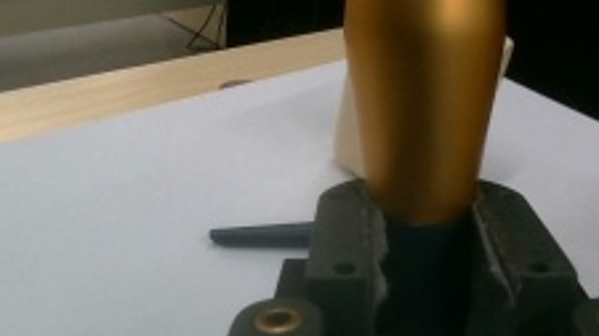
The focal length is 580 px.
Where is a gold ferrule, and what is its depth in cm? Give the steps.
Position in the image: (421, 28)
Edge pixels: (347, 60), (499, 60)
Size in pixels = 499 - 347 = 152 px
True size ≈ 2.0 cm
Depth = focal length · true size / size in pixels = 580 · 2.0 / 152 = 7.6 cm
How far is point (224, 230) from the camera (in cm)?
31.7
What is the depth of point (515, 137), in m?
0.51
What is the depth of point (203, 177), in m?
0.37
